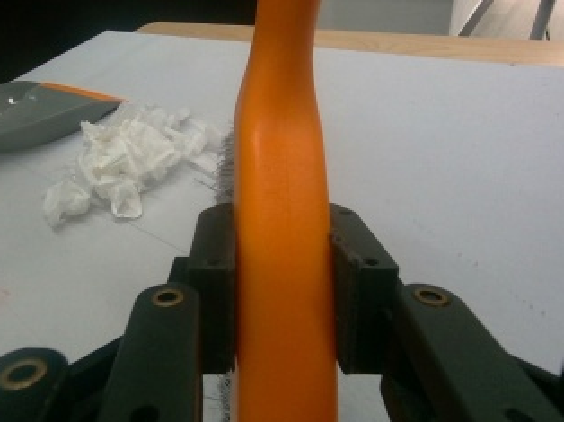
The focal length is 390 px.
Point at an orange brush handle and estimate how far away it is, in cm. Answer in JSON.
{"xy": [286, 342], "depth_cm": 8.1}
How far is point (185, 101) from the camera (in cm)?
41.0
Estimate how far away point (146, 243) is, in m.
0.265
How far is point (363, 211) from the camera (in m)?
0.249
